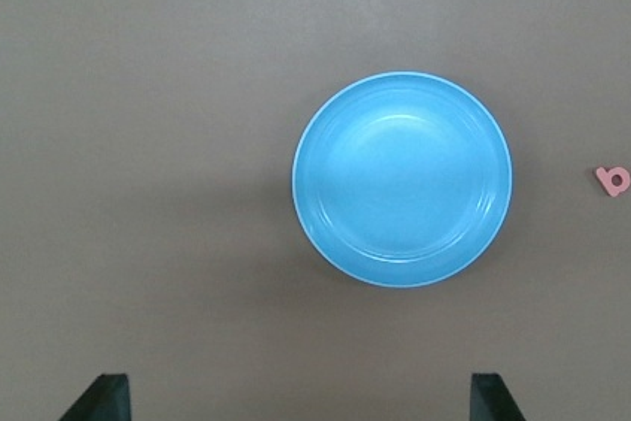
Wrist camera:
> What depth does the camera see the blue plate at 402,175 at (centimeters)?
approximately 54.0 centimeters
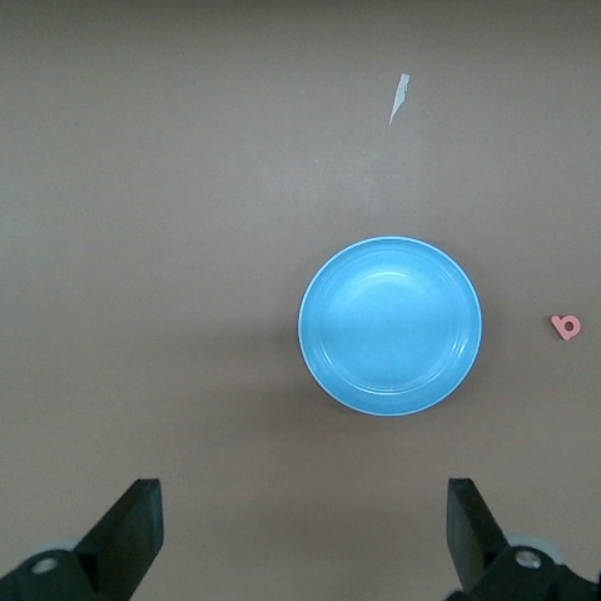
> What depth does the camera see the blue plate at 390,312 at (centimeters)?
approximately 54.3 centimeters
